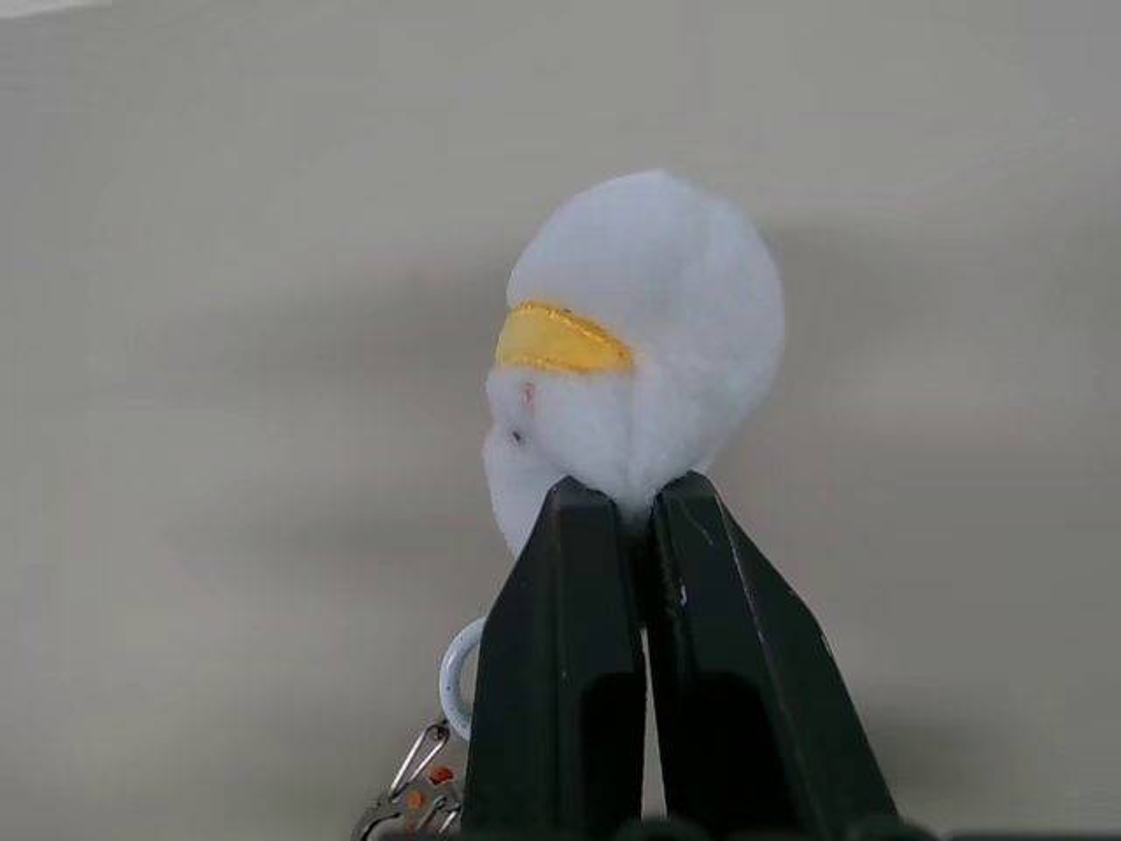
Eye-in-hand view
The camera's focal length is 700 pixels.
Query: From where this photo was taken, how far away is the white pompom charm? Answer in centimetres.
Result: about 8.7 centimeters
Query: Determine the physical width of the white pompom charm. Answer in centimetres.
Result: about 4.3 centimeters
